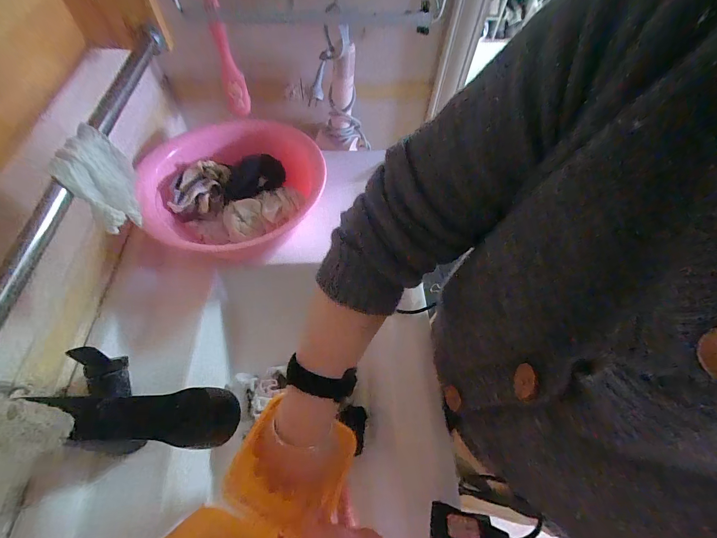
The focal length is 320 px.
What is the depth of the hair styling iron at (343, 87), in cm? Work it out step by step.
Opposite edges: (327, 26), (342, 150)
Physical size parallel to the image plane: about 23.5 cm
Size in the image = sqrt((342 - 327)^2 + (150 - 26)^2) = 125 px
Distance from the camera = focal length * physical size / size in the image = 320 * 23.5 / 125 = 60.2 cm
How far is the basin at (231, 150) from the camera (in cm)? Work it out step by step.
Opposite edges: (136, 186), (324, 186)
Physical size parallel to the image plane: about 30.9 cm
Size in the image = 324 - 136 = 188 px
Distance from the camera = focal length * physical size / size in the image = 320 * 30.9 / 188 = 52.6 cm
